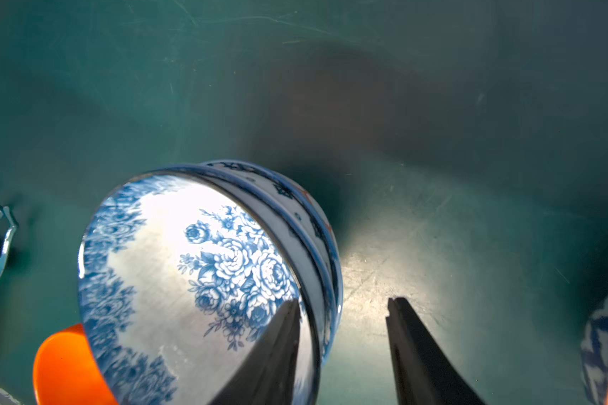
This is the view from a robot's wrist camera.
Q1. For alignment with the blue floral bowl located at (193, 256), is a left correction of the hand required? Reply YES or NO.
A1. YES

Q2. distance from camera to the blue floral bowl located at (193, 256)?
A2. The estimated depth of the blue floral bowl located at (193, 256) from the camera is 0.134 meters.

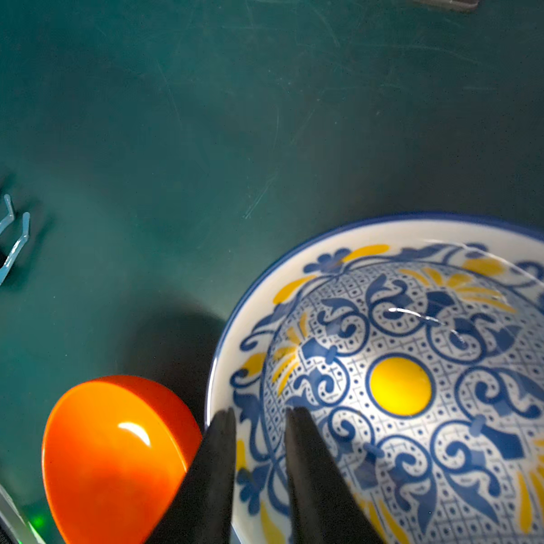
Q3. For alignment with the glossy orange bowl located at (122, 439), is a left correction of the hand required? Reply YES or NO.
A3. YES

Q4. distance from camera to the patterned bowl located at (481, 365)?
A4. The estimated depth of the patterned bowl located at (481, 365) from the camera is 0.114 meters.

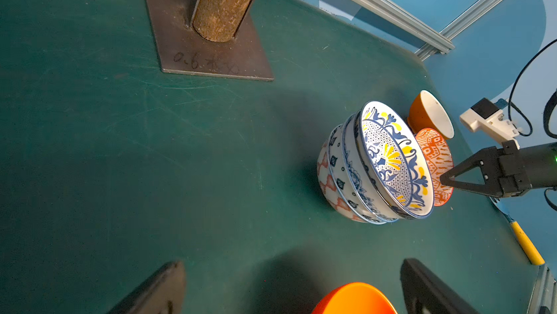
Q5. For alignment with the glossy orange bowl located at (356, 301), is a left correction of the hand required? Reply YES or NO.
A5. NO

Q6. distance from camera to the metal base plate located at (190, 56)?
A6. The estimated depth of the metal base plate from the camera is 0.248 meters.

